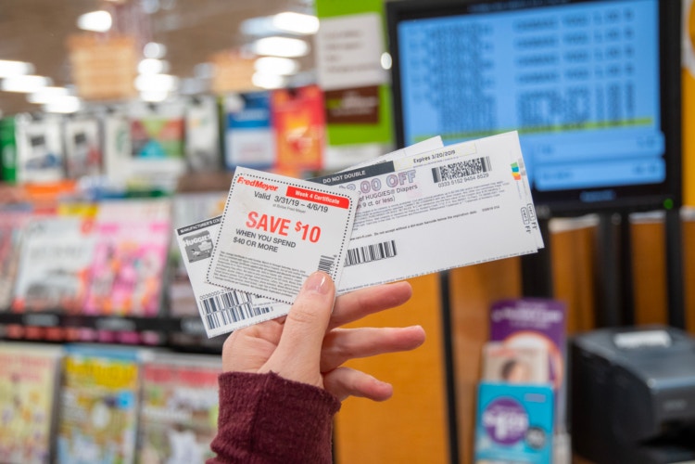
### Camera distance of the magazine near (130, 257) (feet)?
7.1 feet

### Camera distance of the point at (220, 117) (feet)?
8.4 feet

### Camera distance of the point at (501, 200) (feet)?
3.3 feet

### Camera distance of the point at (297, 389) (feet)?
3.2 feet

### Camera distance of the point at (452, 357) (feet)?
5.5 feet

